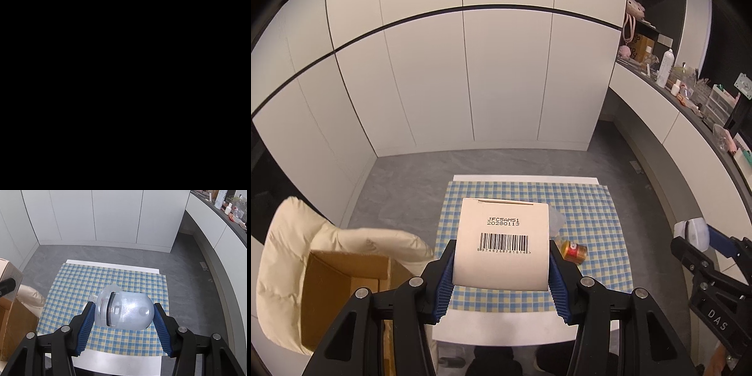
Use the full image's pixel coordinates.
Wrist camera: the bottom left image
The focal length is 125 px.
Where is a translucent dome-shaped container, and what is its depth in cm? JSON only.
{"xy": [128, 311], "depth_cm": 10.5}
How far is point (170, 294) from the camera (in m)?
1.095
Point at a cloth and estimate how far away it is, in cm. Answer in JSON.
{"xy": [81, 283], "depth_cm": 59.9}
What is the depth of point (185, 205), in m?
0.951
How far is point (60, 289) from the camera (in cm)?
56.7
